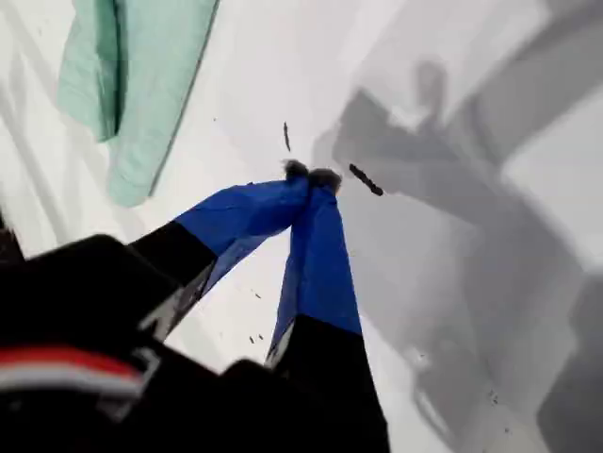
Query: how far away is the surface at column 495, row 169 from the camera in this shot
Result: About 14.1cm
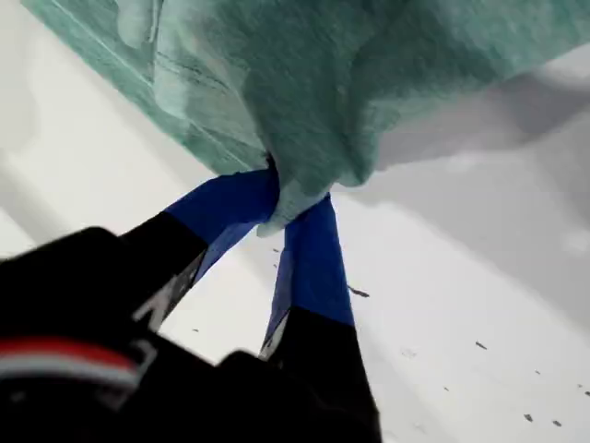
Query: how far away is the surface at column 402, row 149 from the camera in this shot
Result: About 15.2cm
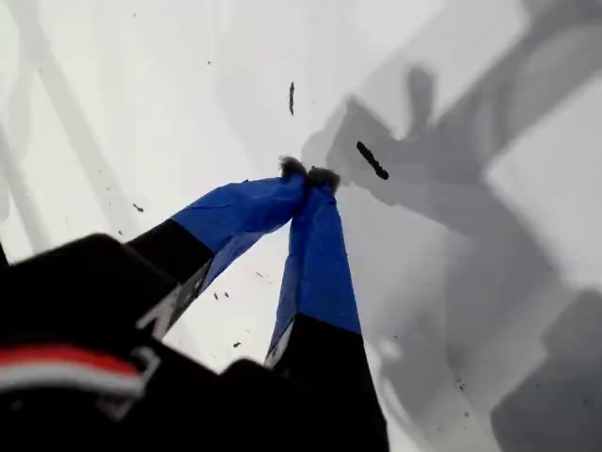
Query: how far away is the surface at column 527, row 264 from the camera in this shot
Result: About 14.3cm
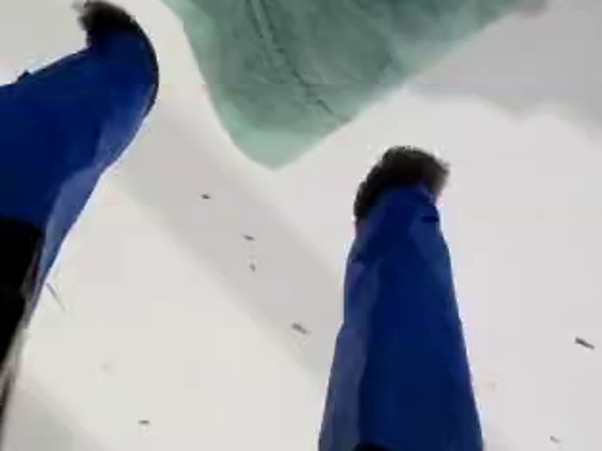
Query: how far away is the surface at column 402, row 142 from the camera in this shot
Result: About 20.4cm
